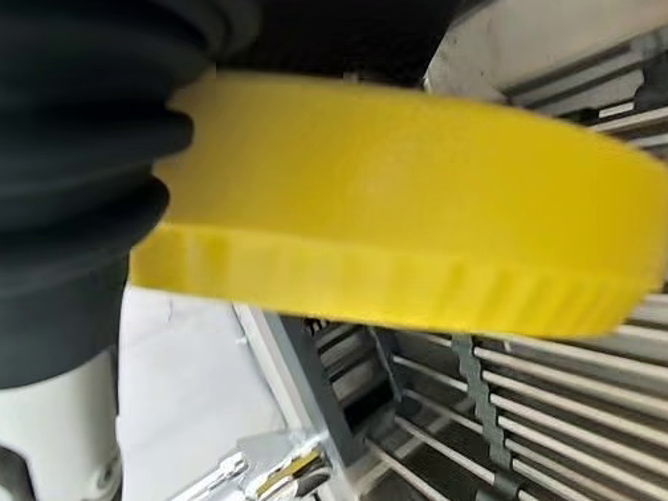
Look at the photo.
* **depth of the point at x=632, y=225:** 12 cm.
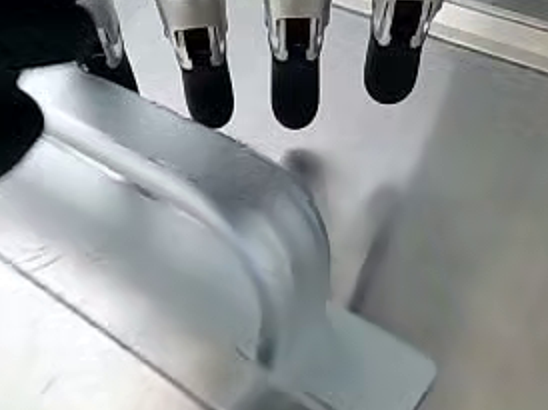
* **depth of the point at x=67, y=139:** 11 cm.
